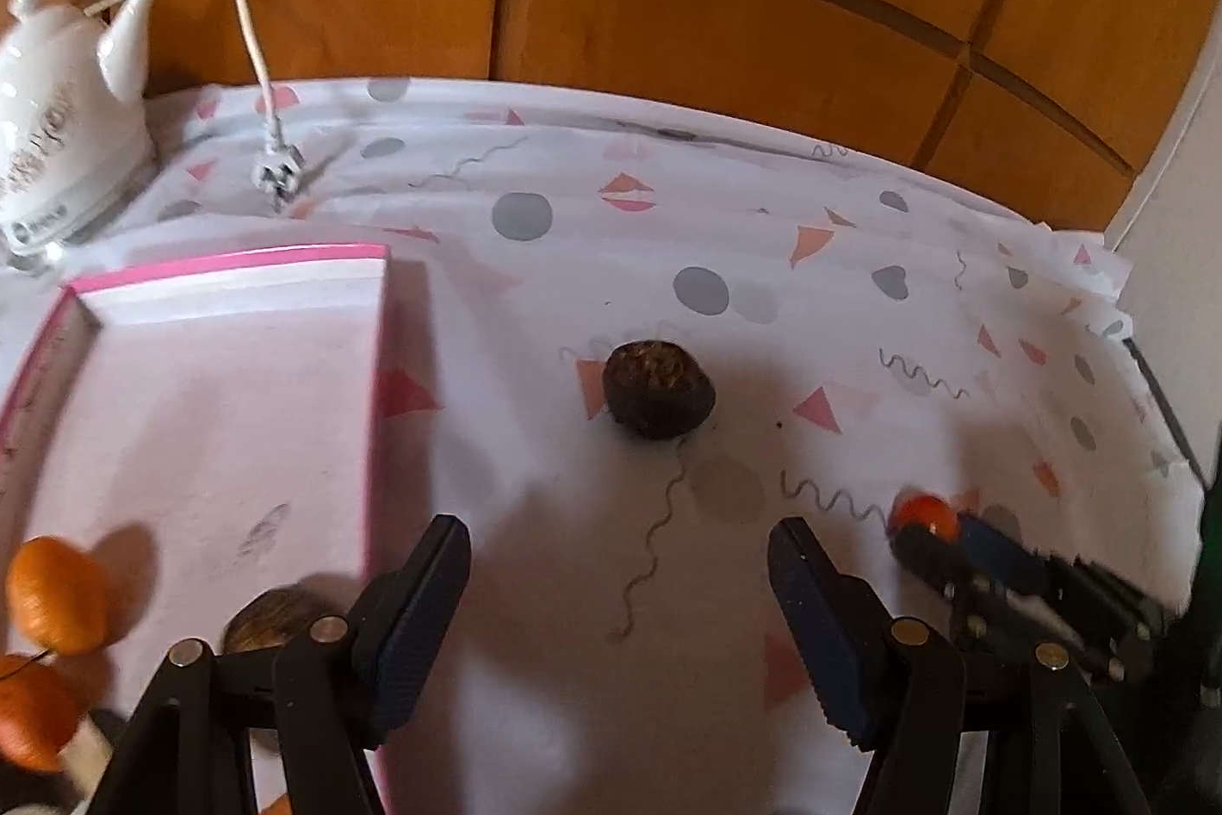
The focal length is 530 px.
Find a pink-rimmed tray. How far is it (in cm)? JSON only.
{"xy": [189, 424], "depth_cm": 15.5}
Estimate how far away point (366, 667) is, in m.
0.066
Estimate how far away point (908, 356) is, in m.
0.277
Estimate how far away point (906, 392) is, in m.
0.258
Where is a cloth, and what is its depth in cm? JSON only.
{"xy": [619, 727], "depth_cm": 13.1}
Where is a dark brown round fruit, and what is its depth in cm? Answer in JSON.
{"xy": [657, 388], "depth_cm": 19.7}
